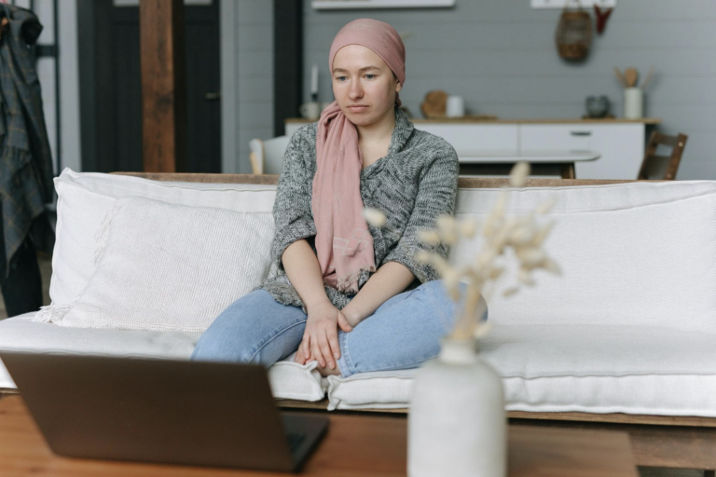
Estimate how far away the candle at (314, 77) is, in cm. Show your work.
Edges: (314, 63), (314, 94)
Actual size ≈ 22.3 cm
Size in the image = 94 − 63 = 31 px
Focal length ≈ 710 px
Depth = focal length × actual size / size in the image = 710 × 22.3 / 31 = 510.7 cm
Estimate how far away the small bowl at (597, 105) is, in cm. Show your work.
Edges: (585, 106), (609, 106)
Actual size ≈ 17.1 cm
Size in the image = 609 − 585 = 24 px
Depth = focal length × actual size / size in the image = 710 × 17.1 / 24 = 505.9 cm
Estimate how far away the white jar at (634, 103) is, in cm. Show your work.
Edges: (633, 87), (633, 119)
Actual size ≈ 22.9 cm
Size in the image = 119 − 87 = 32 px
Depth = focal length × actual size / size in the image = 710 × 22.9 / 32 = 508.1 cm
